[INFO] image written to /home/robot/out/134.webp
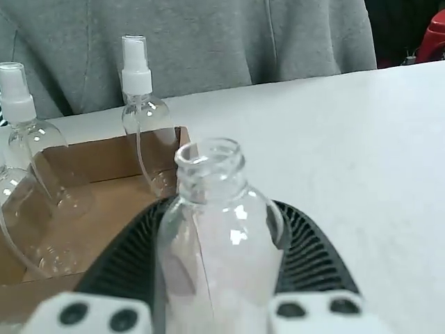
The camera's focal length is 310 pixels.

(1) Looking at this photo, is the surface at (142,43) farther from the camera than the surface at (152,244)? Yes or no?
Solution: Yes.
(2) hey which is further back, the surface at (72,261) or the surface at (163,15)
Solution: The surface at (163,15).
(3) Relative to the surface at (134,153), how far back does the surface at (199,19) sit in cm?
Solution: 14 centimetres.
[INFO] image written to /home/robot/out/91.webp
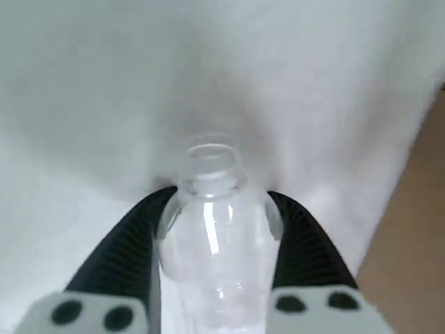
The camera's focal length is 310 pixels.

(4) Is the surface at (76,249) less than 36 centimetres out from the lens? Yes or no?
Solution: Yes.
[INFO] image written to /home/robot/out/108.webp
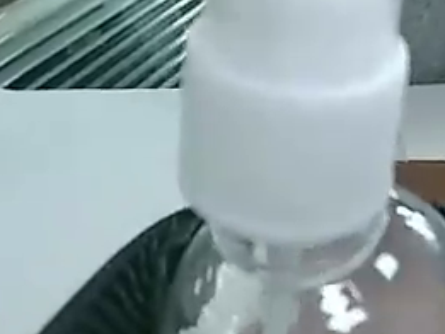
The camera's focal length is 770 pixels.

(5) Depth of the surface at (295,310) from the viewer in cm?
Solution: 10 centimetres.
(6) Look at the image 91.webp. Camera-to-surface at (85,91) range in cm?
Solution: 11 centimetres.
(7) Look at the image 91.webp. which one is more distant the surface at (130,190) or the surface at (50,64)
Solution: The surface at (130,190).
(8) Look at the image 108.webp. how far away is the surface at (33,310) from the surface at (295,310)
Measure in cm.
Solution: 46 centimetres.
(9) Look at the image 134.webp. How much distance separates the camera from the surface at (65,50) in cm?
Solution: 49 centimetres.
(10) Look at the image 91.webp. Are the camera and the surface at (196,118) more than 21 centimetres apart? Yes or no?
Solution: No.
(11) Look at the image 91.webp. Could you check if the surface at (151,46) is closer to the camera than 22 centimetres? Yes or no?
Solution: Yes.
